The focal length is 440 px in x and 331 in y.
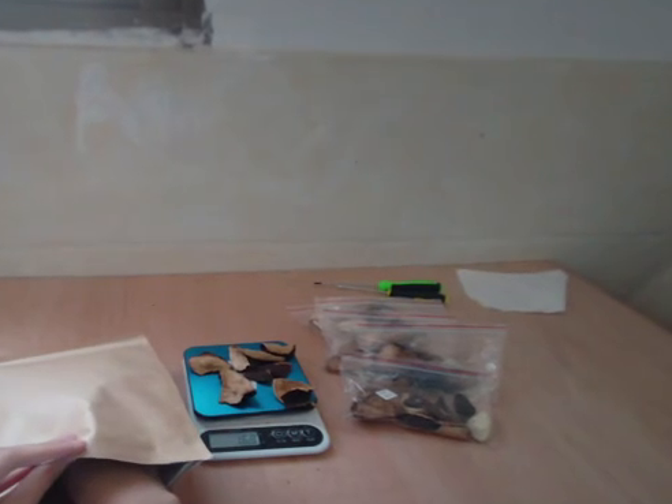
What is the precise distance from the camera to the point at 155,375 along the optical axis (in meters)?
0.351

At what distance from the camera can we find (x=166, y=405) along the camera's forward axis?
0.308 metres

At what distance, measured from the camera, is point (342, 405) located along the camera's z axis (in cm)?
45.6

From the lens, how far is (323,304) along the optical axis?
22.81 inches

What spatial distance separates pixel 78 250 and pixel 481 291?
2.058ft

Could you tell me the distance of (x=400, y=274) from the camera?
0.785 m

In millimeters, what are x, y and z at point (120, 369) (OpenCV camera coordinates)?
(-183, 132, 336)

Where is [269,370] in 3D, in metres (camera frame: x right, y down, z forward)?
(-0.064, 0.162, 0.438)

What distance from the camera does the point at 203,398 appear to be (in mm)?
396

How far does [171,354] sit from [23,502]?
31.0 centimetres

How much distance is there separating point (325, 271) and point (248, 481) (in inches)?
18.82

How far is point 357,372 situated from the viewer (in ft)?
1.601

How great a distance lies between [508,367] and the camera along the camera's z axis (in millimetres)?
570

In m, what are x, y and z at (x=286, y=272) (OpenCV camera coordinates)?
(-0.078, 0.043, 0.728)

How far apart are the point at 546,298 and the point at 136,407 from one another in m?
0.662

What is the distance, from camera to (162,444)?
0.862 feet
